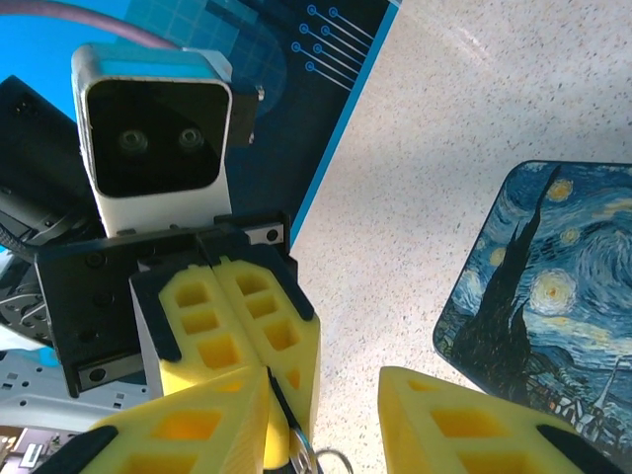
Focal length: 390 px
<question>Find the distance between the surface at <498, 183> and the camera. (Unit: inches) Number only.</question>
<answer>13.5</answer>
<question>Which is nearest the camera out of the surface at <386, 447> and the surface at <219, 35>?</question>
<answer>surface at <386, 447></answer>
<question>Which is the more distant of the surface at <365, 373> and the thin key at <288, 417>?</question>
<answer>surface at <365, 373></answer>
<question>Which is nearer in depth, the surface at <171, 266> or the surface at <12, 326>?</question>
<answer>surface at <171, 266></answer>
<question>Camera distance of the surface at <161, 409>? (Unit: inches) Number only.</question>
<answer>2.8</answer>
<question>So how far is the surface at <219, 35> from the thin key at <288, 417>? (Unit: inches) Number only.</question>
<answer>29.1</answer>
